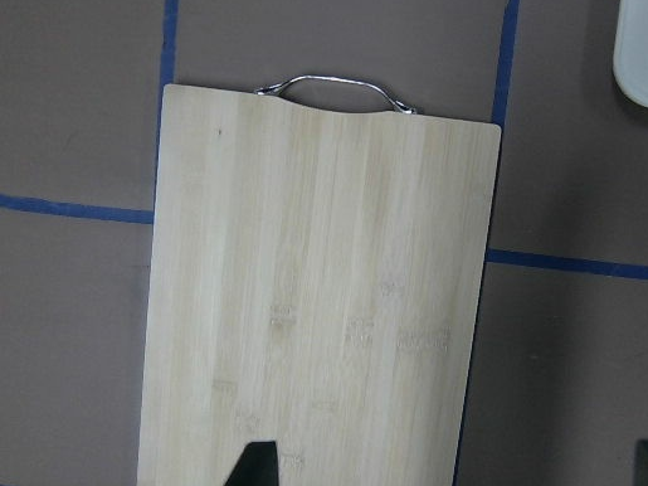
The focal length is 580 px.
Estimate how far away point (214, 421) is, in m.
0.45
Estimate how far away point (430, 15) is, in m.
0.42
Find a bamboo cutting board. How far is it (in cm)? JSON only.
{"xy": [320, 236], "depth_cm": 42.5}
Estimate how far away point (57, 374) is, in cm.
45.8
